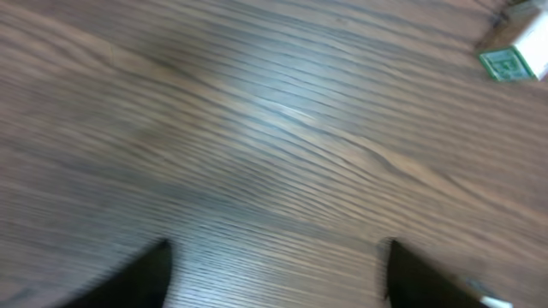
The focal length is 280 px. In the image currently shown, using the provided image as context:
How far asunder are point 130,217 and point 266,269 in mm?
101

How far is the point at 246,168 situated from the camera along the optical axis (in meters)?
0.188

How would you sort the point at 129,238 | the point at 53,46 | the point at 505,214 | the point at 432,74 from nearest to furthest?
1. the point at 53,46
2. the point at 129,238
3. the point at 432,74
4. the point at 505,214

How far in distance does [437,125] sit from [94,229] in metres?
0.252

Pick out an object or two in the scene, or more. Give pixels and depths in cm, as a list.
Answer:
- green-marked cube (512,56): 18.5 cm

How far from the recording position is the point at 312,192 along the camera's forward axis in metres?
0.201

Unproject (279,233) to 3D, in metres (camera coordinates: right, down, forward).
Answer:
(0.003, 0.057, 0.202)

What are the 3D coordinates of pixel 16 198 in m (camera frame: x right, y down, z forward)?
(-0.154, 0.026, 0.164)

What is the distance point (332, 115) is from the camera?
0.636ft

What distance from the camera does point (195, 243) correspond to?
0.626 feet

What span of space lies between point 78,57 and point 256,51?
0.338ft

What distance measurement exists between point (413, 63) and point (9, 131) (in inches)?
10.21

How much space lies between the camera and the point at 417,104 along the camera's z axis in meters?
0.205

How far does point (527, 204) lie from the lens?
0.245 metres

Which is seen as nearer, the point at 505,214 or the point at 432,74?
the point at 432,74

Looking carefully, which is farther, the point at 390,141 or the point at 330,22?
the point at 390,141

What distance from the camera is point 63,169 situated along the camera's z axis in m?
0.166

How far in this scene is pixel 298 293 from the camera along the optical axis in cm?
21.4
